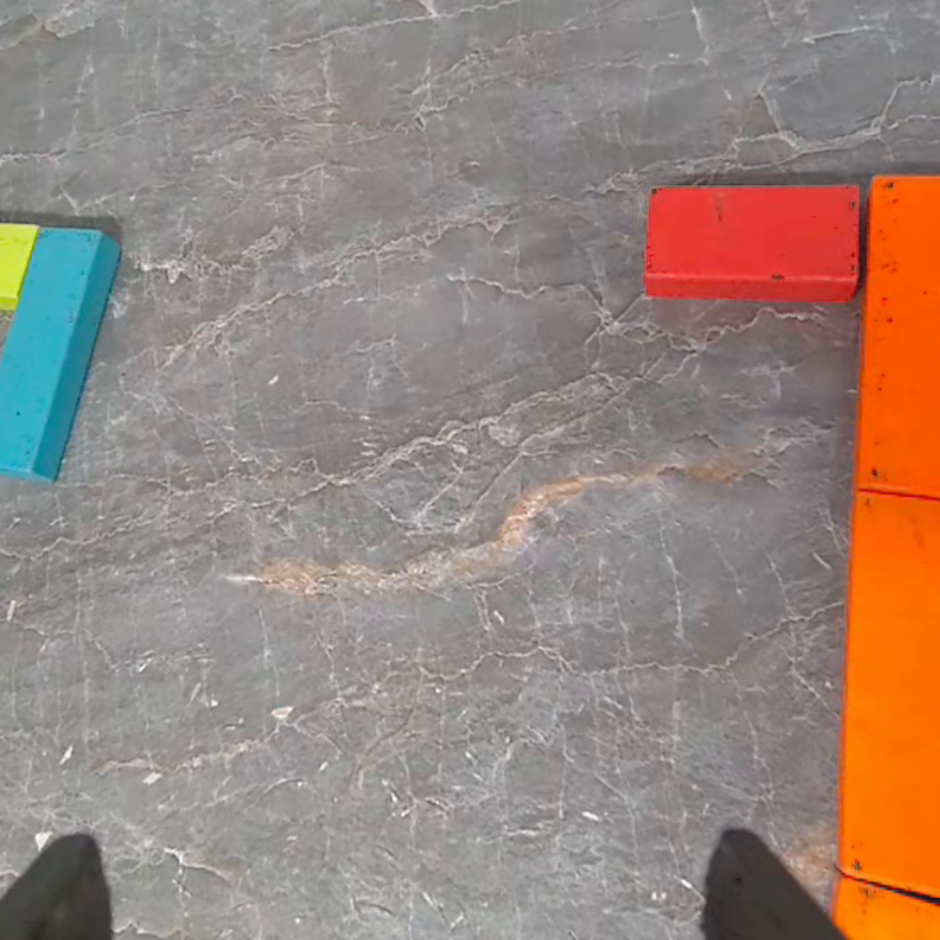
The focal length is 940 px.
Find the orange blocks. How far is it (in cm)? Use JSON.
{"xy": [919, 334], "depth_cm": 25.8}
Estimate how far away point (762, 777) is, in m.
0.248
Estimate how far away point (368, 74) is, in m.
0.362
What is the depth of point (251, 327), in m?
0.341
